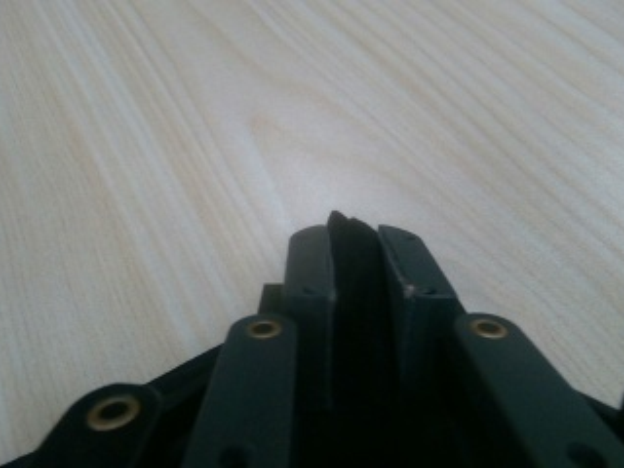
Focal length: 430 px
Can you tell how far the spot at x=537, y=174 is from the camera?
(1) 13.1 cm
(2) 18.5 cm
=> (1)
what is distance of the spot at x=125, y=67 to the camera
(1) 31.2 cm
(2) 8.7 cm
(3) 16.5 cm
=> (3)
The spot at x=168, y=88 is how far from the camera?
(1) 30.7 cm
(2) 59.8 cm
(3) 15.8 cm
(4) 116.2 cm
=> (3)
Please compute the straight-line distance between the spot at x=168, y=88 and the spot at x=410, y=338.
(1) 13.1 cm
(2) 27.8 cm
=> (1)
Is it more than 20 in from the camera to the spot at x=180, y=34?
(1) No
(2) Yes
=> (1)
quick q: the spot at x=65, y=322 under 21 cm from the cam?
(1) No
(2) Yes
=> (2)
